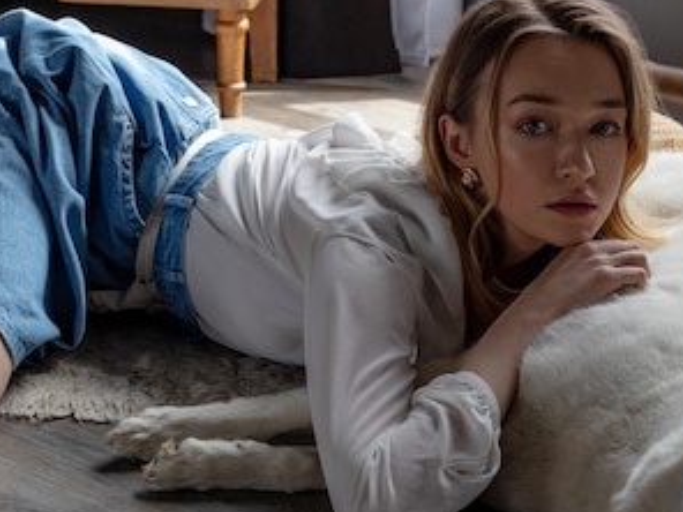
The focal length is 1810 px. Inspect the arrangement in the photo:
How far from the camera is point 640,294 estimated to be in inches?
69.1

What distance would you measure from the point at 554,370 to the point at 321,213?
296 millimetres

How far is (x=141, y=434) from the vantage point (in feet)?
6.00

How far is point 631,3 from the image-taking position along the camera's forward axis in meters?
3.58

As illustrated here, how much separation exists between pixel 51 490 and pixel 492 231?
1.68 feet

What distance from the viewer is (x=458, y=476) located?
163 cm

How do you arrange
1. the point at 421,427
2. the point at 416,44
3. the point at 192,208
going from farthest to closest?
the point at 416,44 → the point at 192,208 → the point at 421,427

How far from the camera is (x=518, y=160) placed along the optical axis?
1732mm

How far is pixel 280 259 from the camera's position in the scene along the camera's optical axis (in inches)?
76.8

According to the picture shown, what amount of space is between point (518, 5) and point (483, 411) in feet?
1.34

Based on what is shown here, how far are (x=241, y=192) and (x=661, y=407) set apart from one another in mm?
599

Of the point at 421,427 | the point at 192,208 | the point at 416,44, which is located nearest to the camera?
the point at 421,427

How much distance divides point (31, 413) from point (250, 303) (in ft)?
0.88

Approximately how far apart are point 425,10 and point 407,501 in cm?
212

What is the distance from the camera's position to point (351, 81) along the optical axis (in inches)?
139

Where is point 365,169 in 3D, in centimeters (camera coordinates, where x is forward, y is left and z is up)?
(188, -3, 9)

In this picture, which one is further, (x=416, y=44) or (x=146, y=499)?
(x=416, y=44)

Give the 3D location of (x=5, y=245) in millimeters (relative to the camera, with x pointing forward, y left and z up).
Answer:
(1910, 353, 11)

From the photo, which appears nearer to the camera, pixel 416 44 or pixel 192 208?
pixel 192 208

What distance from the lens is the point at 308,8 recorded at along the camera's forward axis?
3.50m

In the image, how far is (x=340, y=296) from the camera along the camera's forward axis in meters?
1.71

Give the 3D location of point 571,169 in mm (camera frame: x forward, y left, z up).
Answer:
(1708, -217, 82)

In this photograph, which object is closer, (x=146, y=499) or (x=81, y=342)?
(x=146, y=499)
